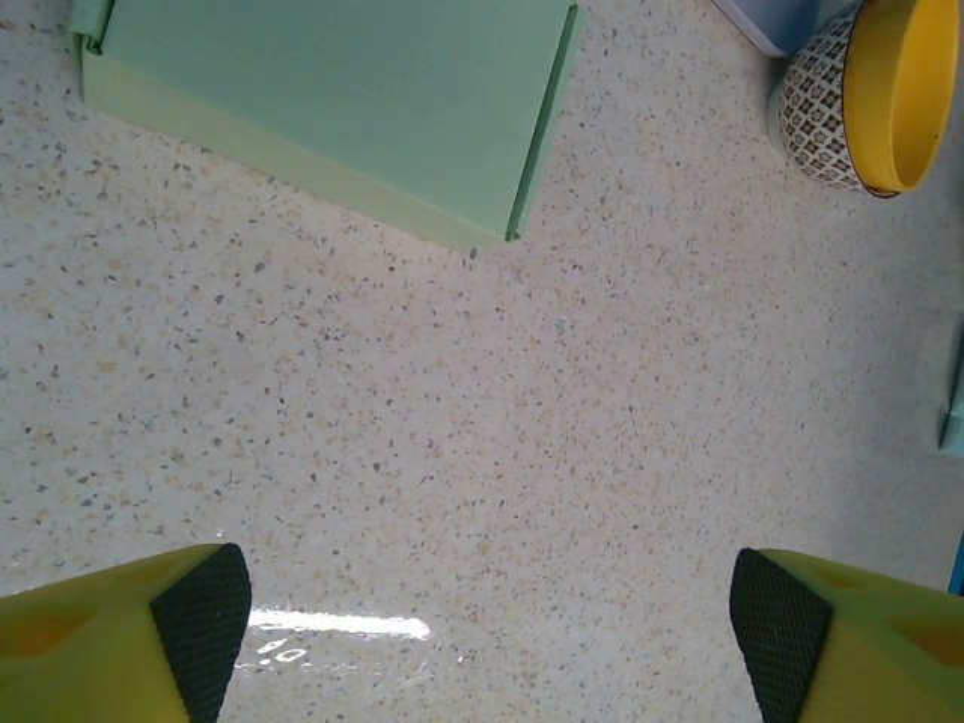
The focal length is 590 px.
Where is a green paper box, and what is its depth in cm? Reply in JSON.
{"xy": [410, 112], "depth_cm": 20.2}
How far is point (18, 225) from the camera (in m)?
0.18
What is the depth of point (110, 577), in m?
0.08
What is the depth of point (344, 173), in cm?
19.9
